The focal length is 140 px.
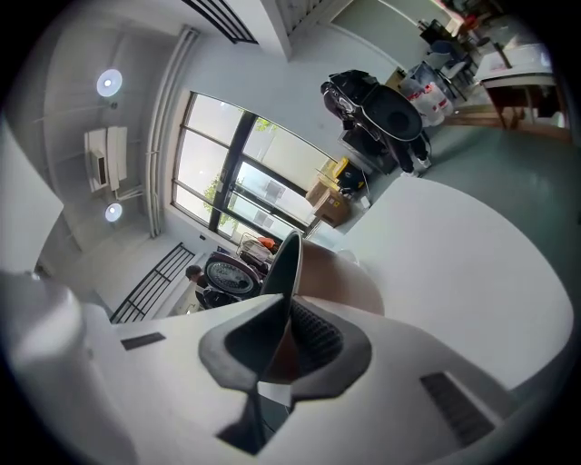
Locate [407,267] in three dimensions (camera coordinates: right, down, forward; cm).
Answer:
(26.2, 8.5, 25.0)

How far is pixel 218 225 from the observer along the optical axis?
4058 mm

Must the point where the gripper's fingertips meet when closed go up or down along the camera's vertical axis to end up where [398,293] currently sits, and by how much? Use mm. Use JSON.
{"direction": "down", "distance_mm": 86}

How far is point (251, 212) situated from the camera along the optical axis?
360.0cm

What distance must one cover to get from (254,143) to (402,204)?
3.152m

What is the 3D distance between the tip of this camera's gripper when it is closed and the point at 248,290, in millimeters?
618

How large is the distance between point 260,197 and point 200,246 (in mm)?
3047

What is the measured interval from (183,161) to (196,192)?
983mm

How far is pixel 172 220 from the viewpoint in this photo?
3.940m

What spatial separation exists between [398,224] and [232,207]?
386.9cm

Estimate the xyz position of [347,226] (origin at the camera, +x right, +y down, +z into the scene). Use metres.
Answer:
(0.919, -0.057, 2.159)

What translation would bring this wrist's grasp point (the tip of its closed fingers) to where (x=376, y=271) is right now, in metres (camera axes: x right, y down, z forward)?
(0.241, 0.060, 0.228)

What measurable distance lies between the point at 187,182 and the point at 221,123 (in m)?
2.039

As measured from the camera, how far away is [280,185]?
10.147 ft

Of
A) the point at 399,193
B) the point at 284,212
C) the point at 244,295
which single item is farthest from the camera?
the point at 284,212

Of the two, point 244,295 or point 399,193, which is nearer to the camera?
point 399,193

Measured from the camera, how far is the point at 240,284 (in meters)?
0.628

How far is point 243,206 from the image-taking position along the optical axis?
11.657 ft

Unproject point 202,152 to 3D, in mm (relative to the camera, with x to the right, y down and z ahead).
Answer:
(-2261, -1997, 2884)

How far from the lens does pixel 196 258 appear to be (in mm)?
4421

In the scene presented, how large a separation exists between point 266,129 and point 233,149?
89.0 centimetres

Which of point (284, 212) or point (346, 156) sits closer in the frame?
point (346, 156)

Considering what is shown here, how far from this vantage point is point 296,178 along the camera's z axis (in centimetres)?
294.3

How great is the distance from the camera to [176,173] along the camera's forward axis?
3.264 metres

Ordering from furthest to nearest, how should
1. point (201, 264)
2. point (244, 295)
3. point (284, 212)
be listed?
point (201, 264)
point (284, 212)
point (244, 295)

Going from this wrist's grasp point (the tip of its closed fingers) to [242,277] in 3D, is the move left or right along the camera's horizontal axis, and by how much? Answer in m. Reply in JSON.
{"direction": "left", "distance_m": 0.216}

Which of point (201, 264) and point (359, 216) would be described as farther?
point (201, 264)
